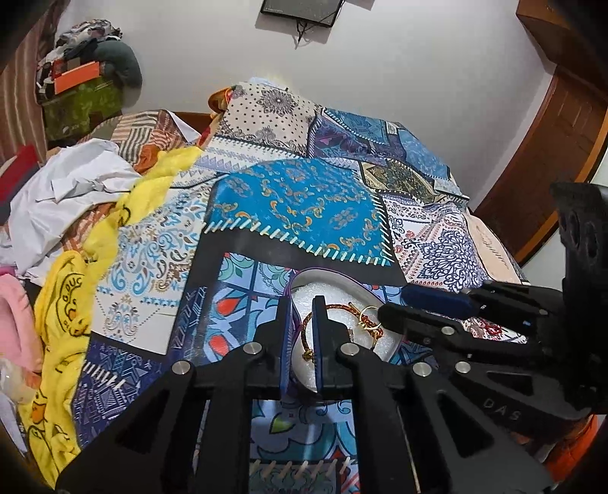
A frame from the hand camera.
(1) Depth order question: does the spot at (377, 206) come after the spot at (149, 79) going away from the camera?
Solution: no
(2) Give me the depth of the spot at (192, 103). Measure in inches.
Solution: 45.8 inches
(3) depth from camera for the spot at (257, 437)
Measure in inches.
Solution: 4.4 inches
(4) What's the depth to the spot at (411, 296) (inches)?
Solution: 5.7 inches
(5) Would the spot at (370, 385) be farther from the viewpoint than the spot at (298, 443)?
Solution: no
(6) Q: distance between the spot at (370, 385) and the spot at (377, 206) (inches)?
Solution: 11.5 inches
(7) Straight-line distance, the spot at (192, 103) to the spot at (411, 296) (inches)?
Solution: 62.8 inches
